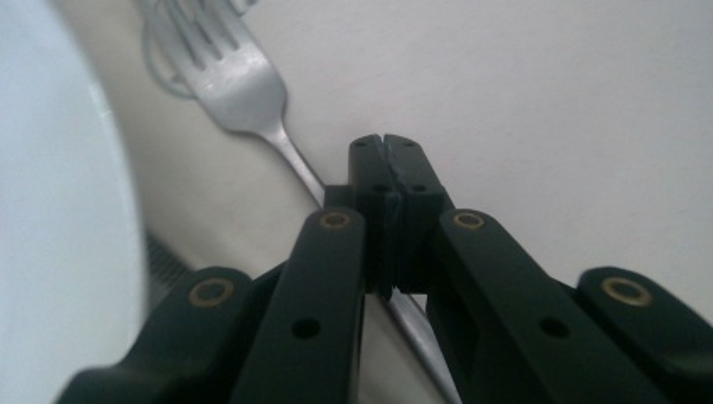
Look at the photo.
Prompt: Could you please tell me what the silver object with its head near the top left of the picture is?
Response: It is a metal fork.

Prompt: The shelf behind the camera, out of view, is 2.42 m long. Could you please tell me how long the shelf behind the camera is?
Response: 2.42 m

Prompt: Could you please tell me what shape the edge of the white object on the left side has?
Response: Its edge is smoothly curved, like part of a circle.

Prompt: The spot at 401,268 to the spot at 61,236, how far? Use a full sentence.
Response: The segment joining the spot at 401,268 and the spot at 61,236 has a length of 3 inches.

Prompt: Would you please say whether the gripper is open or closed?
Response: It is closed.

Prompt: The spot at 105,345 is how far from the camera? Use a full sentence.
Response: The spot at 105,345 lies at roughly 3 inches from the camera.

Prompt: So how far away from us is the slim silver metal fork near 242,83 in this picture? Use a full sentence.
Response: Seen from the camera, the slim silver metal fork near 242,83 lies at a depth of 4 inches.

